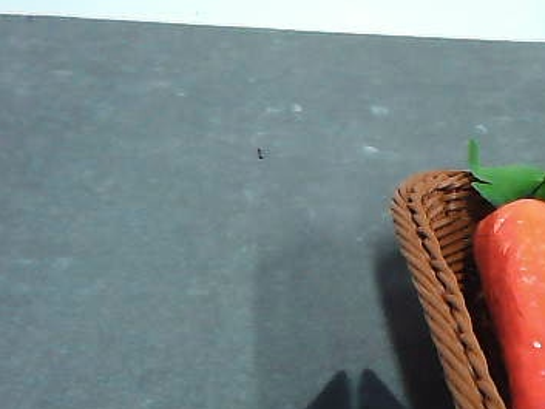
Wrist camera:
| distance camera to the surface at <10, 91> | 56 centimeters |
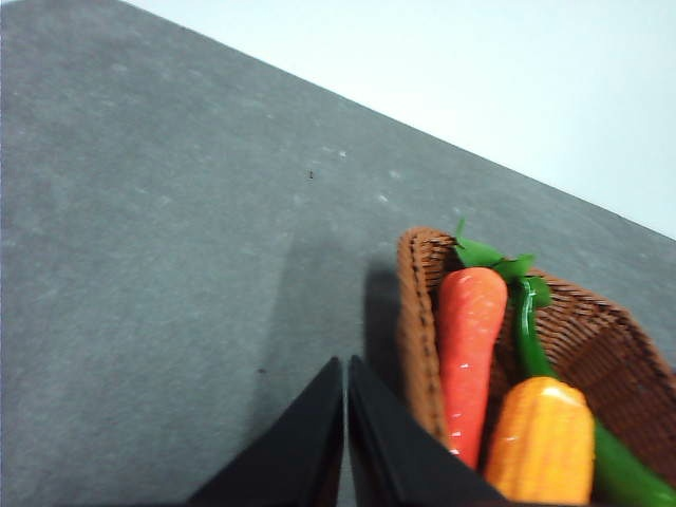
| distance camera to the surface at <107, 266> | 28 centimeters |
